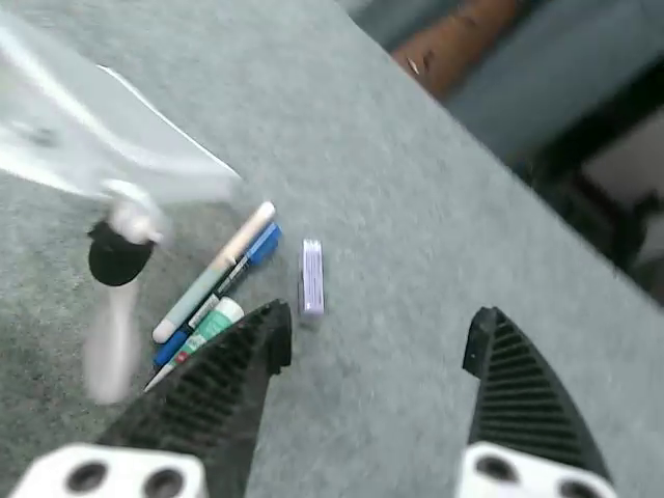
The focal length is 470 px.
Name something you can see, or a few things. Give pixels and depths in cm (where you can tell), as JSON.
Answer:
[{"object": "eraser", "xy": [311, 277], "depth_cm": 35.2}, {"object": "pens", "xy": [212, 271]}]

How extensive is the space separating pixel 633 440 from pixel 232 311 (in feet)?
1.139

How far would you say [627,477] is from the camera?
1.230ft

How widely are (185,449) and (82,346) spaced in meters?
0.262

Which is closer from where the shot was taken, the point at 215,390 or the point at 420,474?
the point at 215,390

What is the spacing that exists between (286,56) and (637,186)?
1417 millimetres

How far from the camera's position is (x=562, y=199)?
1.533 meters

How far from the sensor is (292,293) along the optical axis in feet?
1.167

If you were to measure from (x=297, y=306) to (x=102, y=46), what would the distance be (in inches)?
10.43

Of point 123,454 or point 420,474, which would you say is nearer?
point 123,454

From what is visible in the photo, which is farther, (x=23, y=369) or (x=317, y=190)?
(x=317, y=190)

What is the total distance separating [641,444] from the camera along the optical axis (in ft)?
1.287

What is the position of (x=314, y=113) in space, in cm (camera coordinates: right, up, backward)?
(-2.3, 12.4, -42.7)

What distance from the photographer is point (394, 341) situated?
364 mm

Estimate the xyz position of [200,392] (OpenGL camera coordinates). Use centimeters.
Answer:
(-2.8, -2.9, -9.5)

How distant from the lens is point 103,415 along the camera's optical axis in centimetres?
28.8

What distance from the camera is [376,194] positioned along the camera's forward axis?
0.419 m

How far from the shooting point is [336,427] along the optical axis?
32.4 cm
